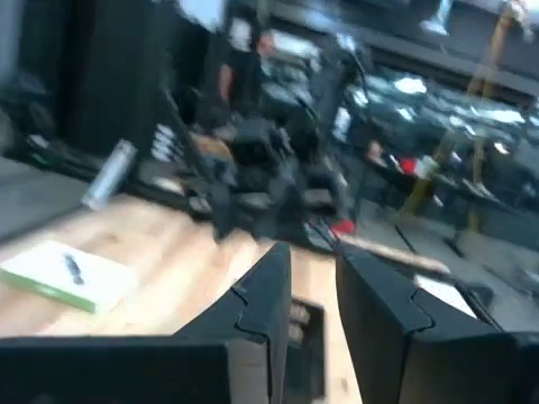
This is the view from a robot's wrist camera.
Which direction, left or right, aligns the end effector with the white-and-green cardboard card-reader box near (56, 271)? Left
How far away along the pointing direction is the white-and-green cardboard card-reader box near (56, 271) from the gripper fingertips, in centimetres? 26.4cm
